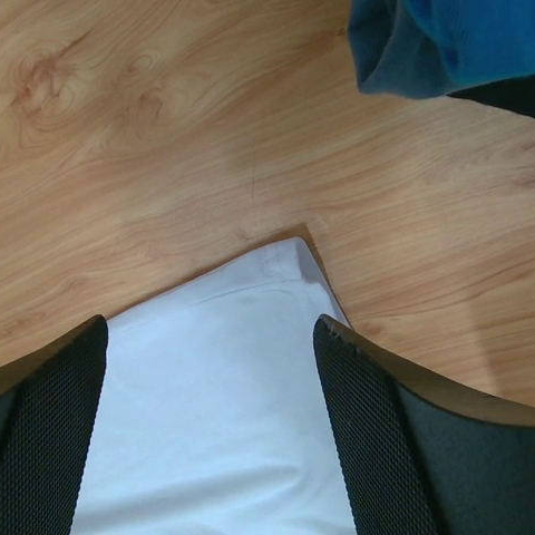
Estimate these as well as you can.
1. So is the blue cloth located at [418, 49] left of the fingers, or right of them? Reply in plain English.
Aligning the TCP with the blue cloth located at [418, 49] requires a shift to the right.
2. In the direction the fingers point, how far is the blue cloth located at [418, 49] ahead of the jaws? Reply in plain English.
For the fingertips to be even with the blue cloth located at [418, 49], the arm must advance 1.8 centimeters.
3. How far ahead, along the approach direction, is the white cloth located at [213, 439] from the gripper fingers? Reply in plain English.
Depth-wise, along the approach, the white cloth located at [213, 439] lies in front of the fingers by 1.9 centimeters.
